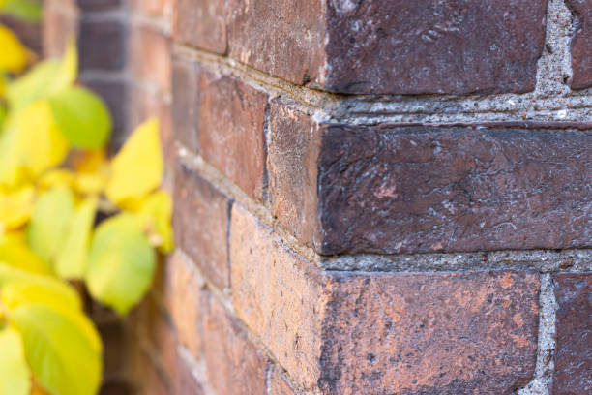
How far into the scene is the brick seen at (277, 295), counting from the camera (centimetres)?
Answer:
approx. 58.2 centimetres
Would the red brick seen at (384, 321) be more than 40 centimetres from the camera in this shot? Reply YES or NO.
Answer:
YES
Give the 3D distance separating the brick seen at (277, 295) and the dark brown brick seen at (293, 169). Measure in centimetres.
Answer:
approx. 8.2 centimetres
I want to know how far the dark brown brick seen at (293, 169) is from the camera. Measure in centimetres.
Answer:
approx. 54.4 centimetres
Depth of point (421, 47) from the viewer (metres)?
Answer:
approx. 0.504 metres
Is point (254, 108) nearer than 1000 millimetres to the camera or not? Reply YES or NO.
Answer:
YES
